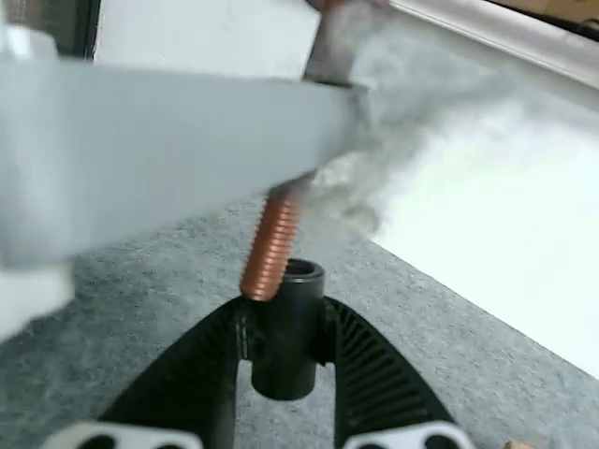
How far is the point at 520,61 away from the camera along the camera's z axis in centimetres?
37.4

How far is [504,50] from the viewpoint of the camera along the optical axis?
0.36 metres

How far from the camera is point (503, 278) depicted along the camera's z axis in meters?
0.43

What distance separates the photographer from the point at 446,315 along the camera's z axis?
41.2 cm

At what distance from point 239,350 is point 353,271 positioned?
315mm

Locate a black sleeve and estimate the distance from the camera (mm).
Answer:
[282, 360], 115 mm

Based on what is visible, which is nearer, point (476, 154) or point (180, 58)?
point (476, 154)

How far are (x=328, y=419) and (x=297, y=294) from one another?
0.582 ft

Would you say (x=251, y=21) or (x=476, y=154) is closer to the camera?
(x=476, y=154)

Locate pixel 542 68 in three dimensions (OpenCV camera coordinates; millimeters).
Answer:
(201, -135, 366)

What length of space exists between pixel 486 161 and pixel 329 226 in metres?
0.18

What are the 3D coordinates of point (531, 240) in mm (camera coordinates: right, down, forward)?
(215, 16, 412)

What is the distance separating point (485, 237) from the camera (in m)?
0.43

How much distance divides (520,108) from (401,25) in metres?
0.14

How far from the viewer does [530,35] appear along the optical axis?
0.34 m

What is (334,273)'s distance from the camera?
15.85 inches

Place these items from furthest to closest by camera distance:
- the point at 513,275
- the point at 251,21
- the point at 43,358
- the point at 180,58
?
the point at 180,58 → the point at 251,21 → the point at 513,275 → the point at 43,358

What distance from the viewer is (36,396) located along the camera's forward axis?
20.8cm
